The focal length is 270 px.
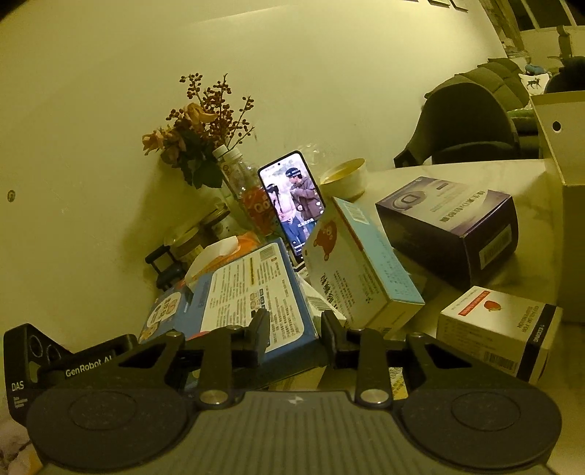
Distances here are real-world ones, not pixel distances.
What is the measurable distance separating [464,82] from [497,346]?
3.522 ft

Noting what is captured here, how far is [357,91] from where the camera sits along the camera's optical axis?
0.888 metres

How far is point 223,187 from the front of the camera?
0.617m

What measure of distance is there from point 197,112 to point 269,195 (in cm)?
26.2

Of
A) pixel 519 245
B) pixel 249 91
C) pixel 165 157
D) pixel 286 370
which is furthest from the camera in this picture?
pixel 249 91

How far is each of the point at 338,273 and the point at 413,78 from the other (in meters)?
1.325

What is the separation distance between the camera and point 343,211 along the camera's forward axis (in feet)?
0.832

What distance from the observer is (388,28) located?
95.0 cm

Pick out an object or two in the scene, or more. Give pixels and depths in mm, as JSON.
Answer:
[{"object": "flower bottle", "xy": [205, 146], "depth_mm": 523}, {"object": "lit phone", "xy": [291, 204], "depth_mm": 402}, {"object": "cup", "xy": [346, 179], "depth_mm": 517}, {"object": "purple box", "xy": [450, 226], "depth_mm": 204}]

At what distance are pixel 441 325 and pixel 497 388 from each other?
126mm

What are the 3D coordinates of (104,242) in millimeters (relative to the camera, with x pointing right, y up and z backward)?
(-481, 30, -569)

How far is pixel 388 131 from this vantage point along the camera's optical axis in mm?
994

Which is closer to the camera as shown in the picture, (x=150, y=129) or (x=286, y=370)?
(x=286, y=370)

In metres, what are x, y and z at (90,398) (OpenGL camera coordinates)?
(-0.046, -0.032, -0.042)

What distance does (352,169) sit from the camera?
1.896 ft

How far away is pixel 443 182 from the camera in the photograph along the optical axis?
27.2cm

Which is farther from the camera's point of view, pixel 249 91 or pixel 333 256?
pixel 249 91

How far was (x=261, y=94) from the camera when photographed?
0.711m
